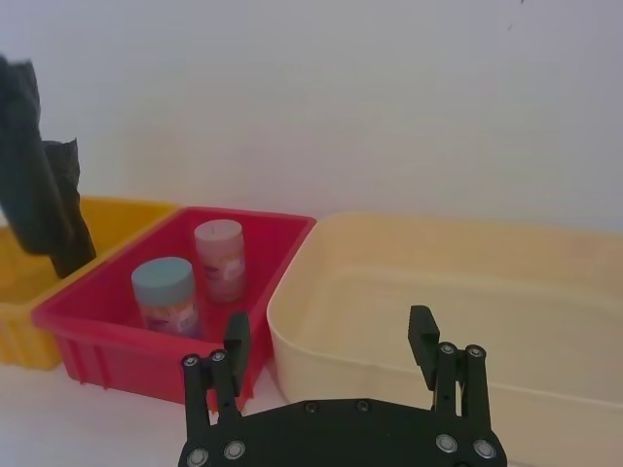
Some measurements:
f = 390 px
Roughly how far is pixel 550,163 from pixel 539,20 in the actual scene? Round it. about 16 cm
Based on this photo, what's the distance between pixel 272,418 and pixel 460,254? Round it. about 40 cm
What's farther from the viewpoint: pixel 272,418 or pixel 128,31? pixel 128,31
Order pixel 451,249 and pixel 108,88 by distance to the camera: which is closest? pixel 451,249
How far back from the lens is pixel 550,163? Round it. about 46 cm
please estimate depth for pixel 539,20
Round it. about 40 cm
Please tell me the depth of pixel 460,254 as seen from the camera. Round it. about 46 cm
